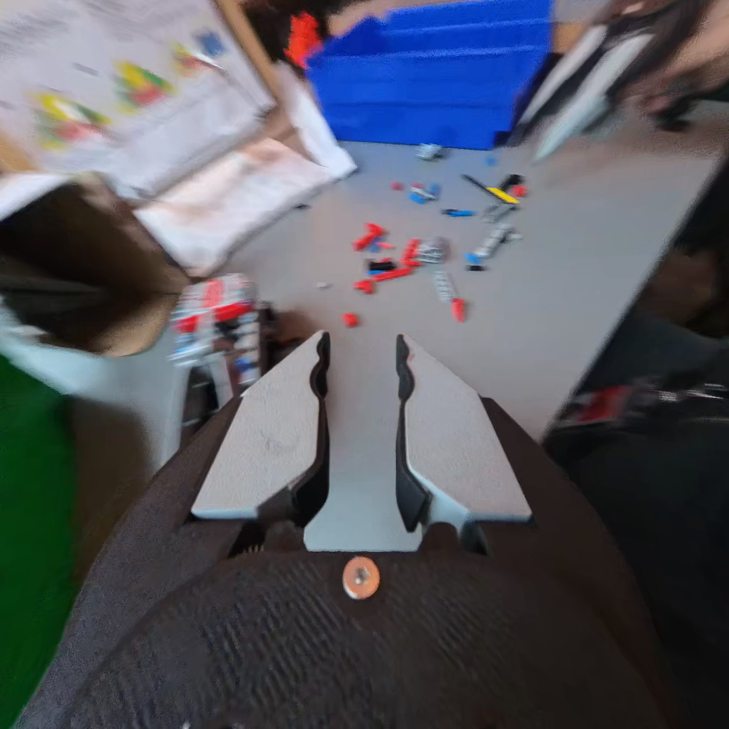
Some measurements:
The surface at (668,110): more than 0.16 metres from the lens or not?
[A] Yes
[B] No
A

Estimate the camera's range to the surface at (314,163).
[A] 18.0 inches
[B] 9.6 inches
A

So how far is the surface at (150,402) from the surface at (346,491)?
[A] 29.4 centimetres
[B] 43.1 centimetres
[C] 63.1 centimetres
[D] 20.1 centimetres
D

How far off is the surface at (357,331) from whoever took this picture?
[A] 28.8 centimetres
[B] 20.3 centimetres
A

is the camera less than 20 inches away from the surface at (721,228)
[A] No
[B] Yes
A

